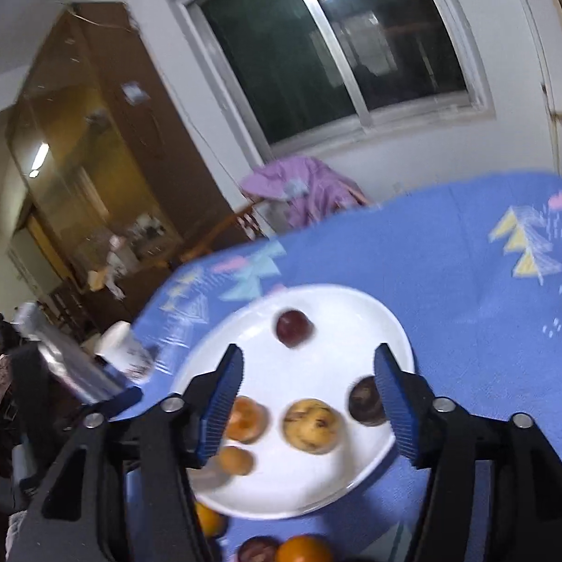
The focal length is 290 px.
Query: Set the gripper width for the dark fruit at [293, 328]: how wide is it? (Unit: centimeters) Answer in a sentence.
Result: The dark fruit at [293, 328] has a width of 3.8 centimeters.
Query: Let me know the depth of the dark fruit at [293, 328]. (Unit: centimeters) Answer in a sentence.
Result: In camera coordinates, the dark fruit at [293, 328] has a depth of 29.3 centimeters.
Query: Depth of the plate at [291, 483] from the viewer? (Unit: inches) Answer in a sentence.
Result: In this image, the depth of the plate at [291, 483] is roughly 7.3 inches.
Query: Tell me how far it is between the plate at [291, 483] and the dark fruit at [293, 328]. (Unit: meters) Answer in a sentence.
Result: Going straight from the plate at [291, 483] to the dark fruit at [293, 328] covers 0.156 meters.
